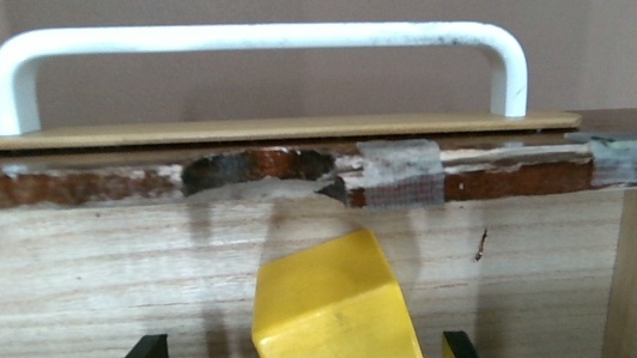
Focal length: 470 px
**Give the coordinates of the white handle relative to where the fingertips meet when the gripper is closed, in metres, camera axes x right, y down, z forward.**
[-0.081, -0.093, -0.032]

